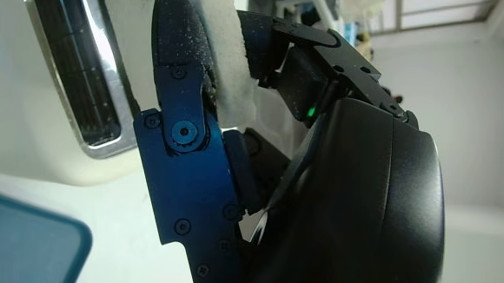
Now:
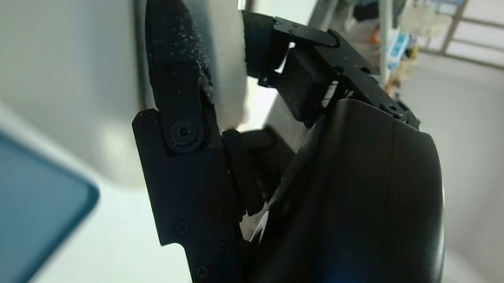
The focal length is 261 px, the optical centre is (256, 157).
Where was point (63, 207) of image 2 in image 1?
[60, 252]
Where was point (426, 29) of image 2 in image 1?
[366, 11]
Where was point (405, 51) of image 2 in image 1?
[356, 37]
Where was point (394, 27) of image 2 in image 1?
[336, 18]
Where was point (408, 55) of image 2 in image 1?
[361, 40]
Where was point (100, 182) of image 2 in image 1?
[89, 222]
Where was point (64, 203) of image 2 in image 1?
[60, 248]
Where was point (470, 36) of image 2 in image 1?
[418, 6]
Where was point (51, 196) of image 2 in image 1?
[46, 243]
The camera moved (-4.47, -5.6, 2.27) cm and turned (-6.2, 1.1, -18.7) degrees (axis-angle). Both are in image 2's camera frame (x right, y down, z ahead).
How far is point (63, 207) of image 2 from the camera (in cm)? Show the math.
Match in image 1: (60, 252)
Lens distortion: small
Without the rotation = (60, 252) rotated by (6.2, -1.1, 18.7) degrees = (40, 155)
Parallax in y = 155 - 207 = -52 px
Pixels from centre = 155 - 157 = -2 px
Depth = (focal length · move down - pixels from centre · move ahead) / parallax = (261 · (-5.6) - (-2) · 2.27) / (-52) = (-1461.6 - (-4.54)) / (-52) = -1457.06 / (-52) = 28.0 cm
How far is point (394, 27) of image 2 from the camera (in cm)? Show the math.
Match in image 1: (336, 18)
Lens distortion: small
Without the rotation = (336, 18) rotated by (6.2, -1.1, 18.7) degrees = (382, 16)
Parallax in x = 382 - 394 = -12 px
Pixels from centre = 382 - 256 = 126 px
Depth = (focal length · move right - pixels from centre · move ahead) / parallax = (261 · (-4.47) - 126 · 2.27) / (-12) = (-1166.67 - 286.02) / (-12) = -1452.69 / (-12) = 121.1 cm
